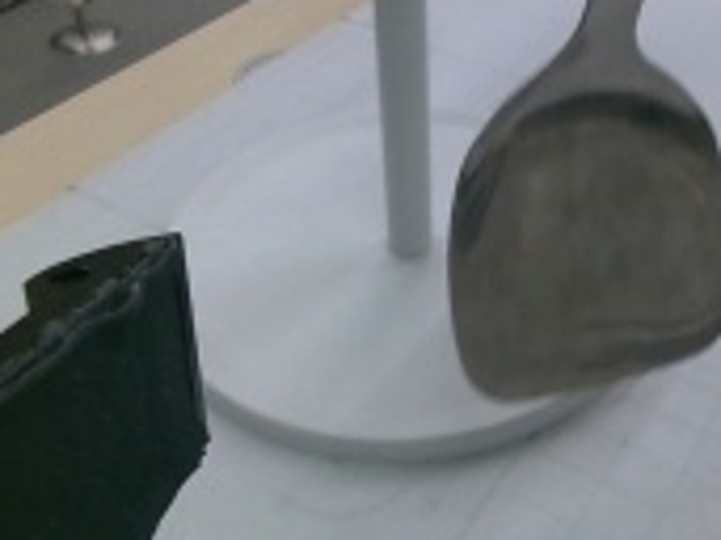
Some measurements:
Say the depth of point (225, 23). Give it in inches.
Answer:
Around 24.2 inches
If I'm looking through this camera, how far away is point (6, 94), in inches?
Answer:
Around 68.0 inches
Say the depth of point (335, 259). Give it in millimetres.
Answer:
Around 397 millimetres
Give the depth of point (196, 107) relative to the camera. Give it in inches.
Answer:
Around 20.9 inches
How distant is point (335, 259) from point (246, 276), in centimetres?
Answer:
Around 3.6 centimetres
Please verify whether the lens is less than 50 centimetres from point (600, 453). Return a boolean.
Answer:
True
